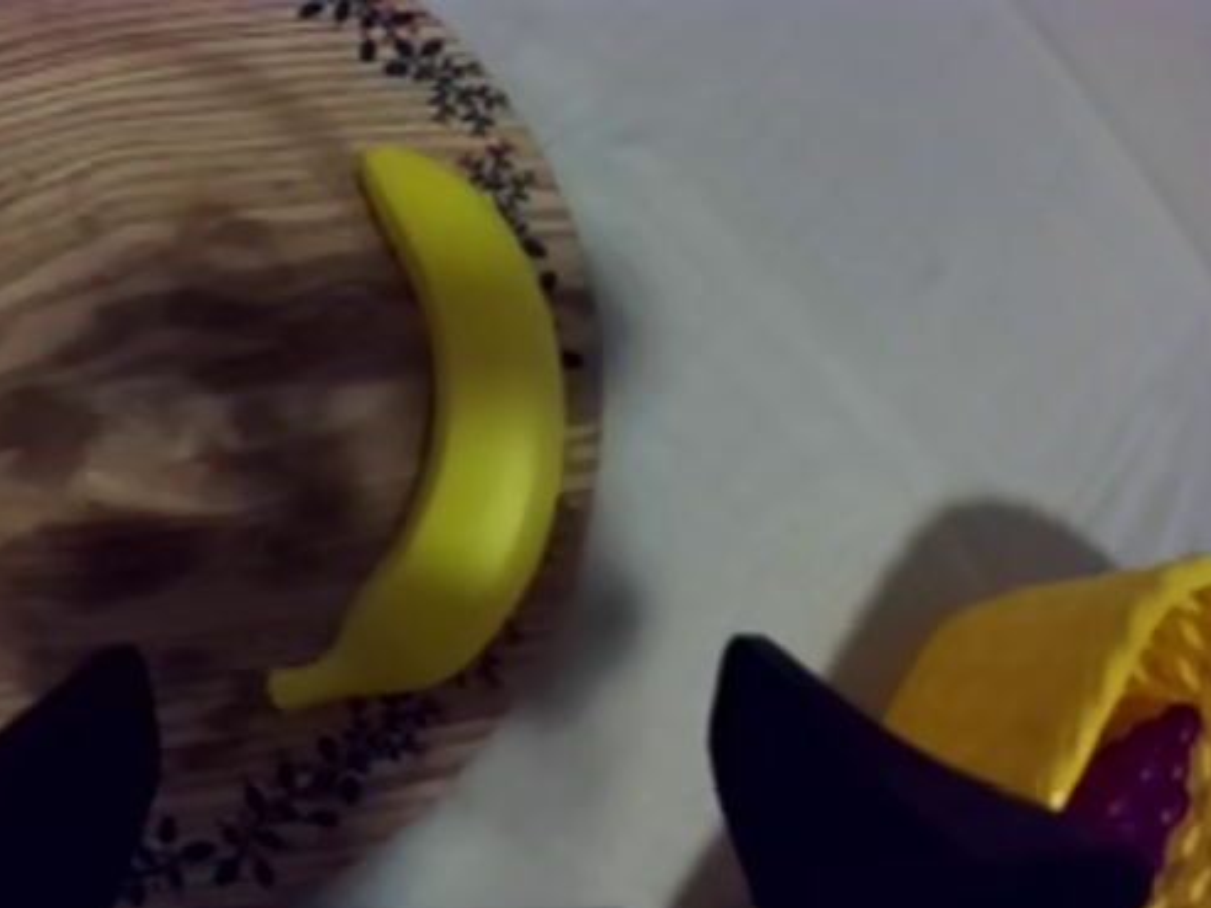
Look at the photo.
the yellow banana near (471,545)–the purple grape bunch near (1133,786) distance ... 238 millimetres.
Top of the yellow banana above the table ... 37 millimetres.
